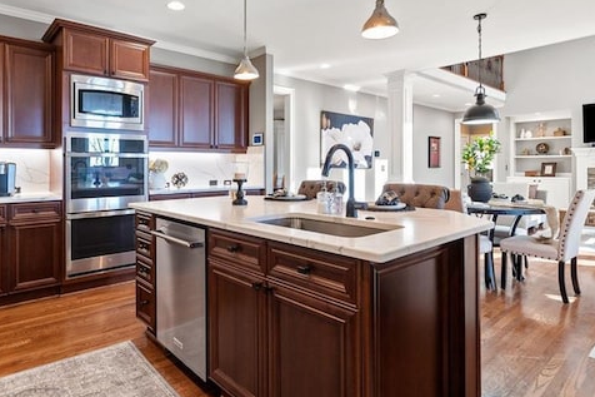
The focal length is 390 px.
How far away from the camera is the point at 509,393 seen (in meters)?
2.05

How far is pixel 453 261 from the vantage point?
1.60m

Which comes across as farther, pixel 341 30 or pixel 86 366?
pixel 341 30

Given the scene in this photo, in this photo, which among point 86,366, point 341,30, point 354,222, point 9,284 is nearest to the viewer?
point 354,222

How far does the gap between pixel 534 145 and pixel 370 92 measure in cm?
447

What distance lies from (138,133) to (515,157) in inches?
333

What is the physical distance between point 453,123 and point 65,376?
9752 mm

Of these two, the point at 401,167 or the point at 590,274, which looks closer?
the point at 590,274

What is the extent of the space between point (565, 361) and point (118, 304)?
3306 millimetres

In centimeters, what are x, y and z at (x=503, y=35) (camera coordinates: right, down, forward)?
(237, -188, 439)

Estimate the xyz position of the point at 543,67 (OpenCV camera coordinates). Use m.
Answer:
(5.29, -2.84, 8.23)

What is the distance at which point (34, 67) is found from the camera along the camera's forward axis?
3.50 metres

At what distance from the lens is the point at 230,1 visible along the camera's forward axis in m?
3.48

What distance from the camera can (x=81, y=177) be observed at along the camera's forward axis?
3.55 metres

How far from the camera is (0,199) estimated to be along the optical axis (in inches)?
126

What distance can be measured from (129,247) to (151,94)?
5.67ft

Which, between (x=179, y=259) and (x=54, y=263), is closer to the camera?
(x=179, y=259)

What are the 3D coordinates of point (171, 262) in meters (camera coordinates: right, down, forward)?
(-0.73, 0.37, 2.24)

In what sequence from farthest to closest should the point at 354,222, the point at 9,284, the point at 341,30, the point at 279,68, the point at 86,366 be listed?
the point at 279,68, the point at 341,30, the point at 9,284, the point at 86,366, the point at 354,222

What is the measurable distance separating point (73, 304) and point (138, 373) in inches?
59.7

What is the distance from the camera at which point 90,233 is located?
3.66 metres

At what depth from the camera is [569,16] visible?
152 inches

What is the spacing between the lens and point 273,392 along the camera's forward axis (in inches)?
62.5
